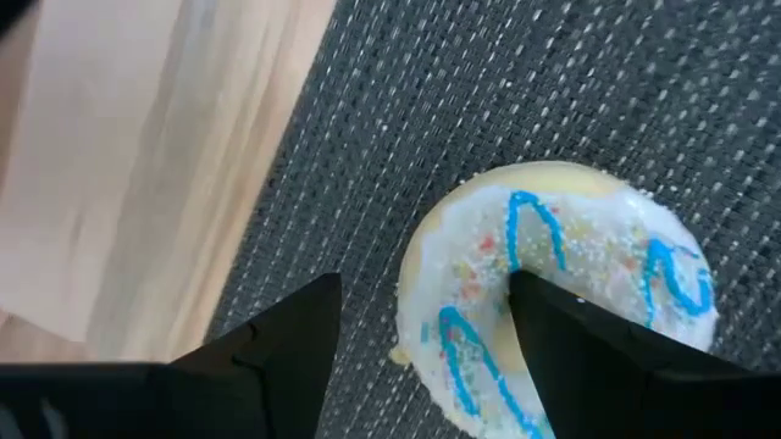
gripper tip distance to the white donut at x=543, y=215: 0.037 metres
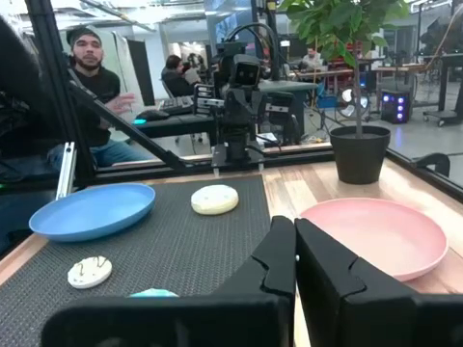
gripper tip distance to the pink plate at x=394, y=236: 0.366 metres
